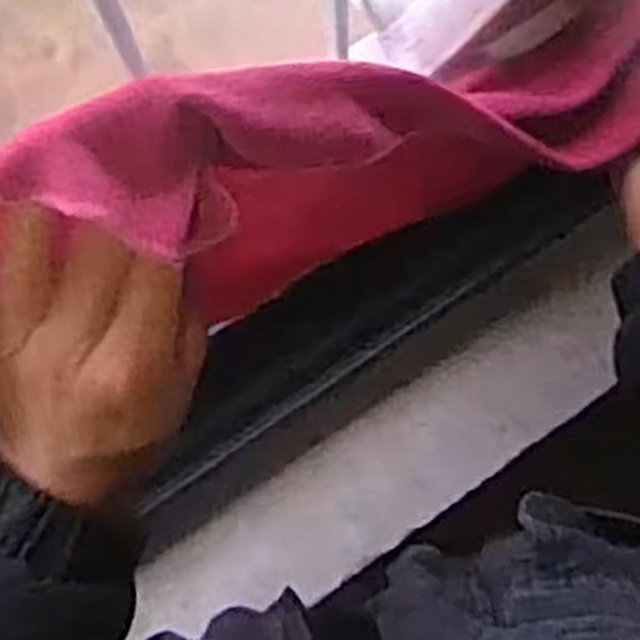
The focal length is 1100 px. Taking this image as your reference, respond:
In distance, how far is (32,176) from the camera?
0.317 meters

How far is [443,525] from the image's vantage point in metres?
0.659

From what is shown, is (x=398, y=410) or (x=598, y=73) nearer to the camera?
(x=598, y=73)

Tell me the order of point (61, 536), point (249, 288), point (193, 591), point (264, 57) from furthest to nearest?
point (264, 57) → point (193, 591) → point (249, 288) → point (61, 536)

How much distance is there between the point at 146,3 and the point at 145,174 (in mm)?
1519

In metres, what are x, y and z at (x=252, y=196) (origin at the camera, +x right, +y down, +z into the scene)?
(-0.029, -0.054, 0.477)

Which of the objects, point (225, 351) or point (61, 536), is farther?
point (225, 351)

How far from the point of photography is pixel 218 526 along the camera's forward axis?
0.664m

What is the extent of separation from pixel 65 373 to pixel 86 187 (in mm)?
78

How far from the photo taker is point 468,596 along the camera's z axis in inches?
20.63

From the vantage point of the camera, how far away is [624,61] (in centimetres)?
51.6

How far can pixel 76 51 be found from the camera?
1.684m

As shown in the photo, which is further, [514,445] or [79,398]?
[514,445]

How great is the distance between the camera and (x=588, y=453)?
2.138ft

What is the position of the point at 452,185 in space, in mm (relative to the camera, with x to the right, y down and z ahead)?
(61, -62, 500)

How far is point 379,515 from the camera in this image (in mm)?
655

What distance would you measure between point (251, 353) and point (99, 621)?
10.53 inches

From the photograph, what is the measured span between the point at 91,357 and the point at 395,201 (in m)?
0.181

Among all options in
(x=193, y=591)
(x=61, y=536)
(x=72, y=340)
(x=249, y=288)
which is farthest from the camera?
(x=193, y=591)

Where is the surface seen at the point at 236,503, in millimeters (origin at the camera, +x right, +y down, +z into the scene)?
(-50, 110, 672)

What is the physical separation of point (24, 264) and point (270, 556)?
347 millimetres

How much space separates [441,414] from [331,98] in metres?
0.313

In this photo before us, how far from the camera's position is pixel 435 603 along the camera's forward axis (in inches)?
20.84
